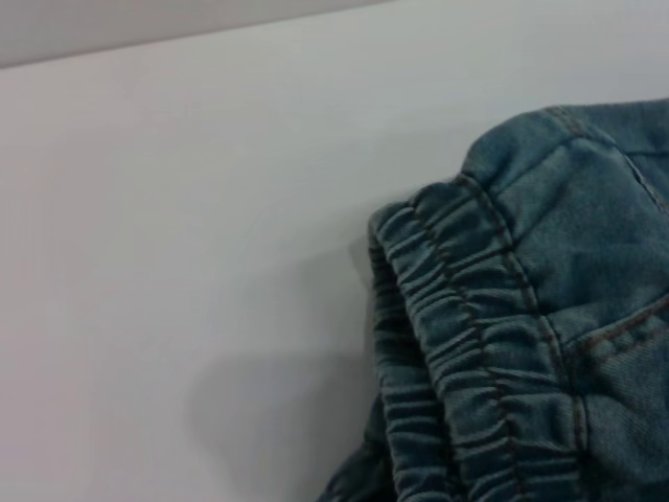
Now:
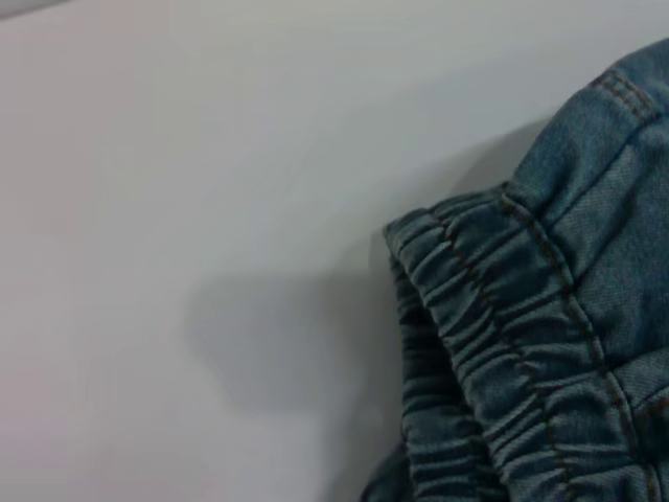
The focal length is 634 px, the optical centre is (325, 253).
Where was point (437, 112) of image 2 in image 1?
[422, 165]
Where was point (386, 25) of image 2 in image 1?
[384, 89]
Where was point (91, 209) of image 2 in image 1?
[104, 222]
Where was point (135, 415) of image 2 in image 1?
[120, 404]
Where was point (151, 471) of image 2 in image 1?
[128, 454]
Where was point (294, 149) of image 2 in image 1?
[291, 186]
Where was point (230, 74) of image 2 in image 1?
[242, 119]
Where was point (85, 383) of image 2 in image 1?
[79, 371]
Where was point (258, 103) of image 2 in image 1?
[264, 145]
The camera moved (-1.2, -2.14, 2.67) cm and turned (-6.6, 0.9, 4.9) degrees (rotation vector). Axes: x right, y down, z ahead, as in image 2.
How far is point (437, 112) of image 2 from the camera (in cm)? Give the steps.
Same point in image 1: (422, 165)
Lens distortion: small
Corrected for the turn = (422, 165) rotated by (6.6, -0.9, -4.9) degrees = (403, 82)
Parallax in x = 403 - 437 = -34 px
Pixels from centre = 403 - 325 = 78 px
Depth = (focal length · move right - pixels from centre · move ahead) / parallax = (634 · (-1.2) - 78 · 2.67) / (-34) = (-760.8 - 208.26) / (-34) = -969.06 / (-34) = 28.5 cm
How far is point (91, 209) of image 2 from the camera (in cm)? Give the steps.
Same point in image 1: (104, 222)
Lens distortion: small
Corrected for the turn = (104, 222) rotated by (6.6, -0.9, -4.9) degrees = (85, 168)
Parallax in y = 168 - 209 = -41 px
Pixels from centre = 168 - 253 = -85 px
Depth = (focal length · move down - pixels from centre · move ahead) / parallax = (634 · (-2.14) - (-85) · 2.67) / (-41) = (-1356.76 - (-226.95)) / (-41) = -1129.81 / (-41) = 27.6 cm
